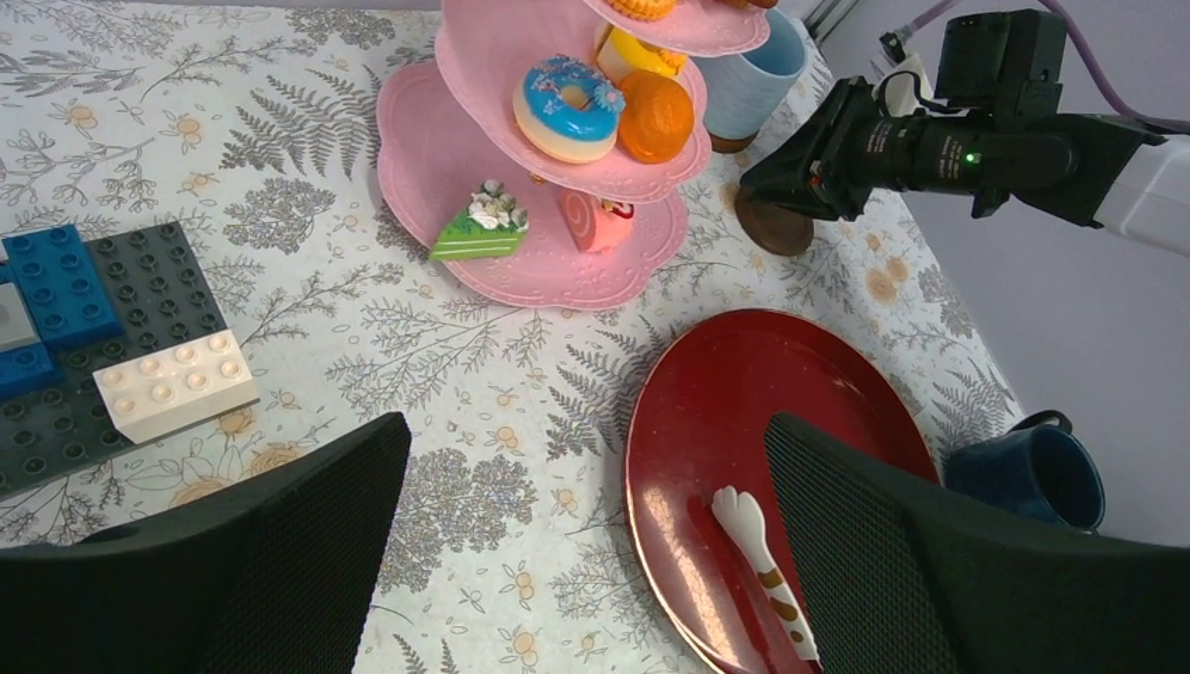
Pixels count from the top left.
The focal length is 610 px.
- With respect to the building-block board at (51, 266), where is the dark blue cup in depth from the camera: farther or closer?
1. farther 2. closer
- 1
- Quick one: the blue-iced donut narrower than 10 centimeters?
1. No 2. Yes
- 2
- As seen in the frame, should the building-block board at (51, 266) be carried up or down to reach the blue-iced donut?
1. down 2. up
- 2
